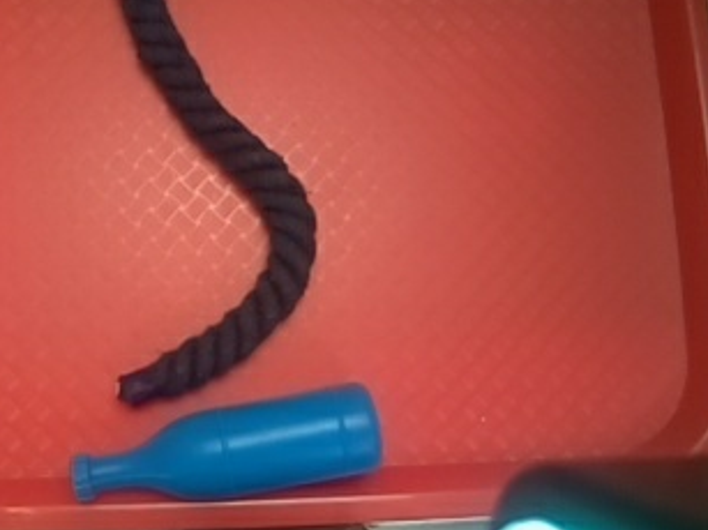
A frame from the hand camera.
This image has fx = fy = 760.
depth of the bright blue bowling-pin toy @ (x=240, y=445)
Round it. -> About 10 inches
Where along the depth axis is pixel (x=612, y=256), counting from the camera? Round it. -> About 13 inches
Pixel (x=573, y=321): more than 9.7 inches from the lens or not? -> Yep
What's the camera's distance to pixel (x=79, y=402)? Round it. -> About 11 inches
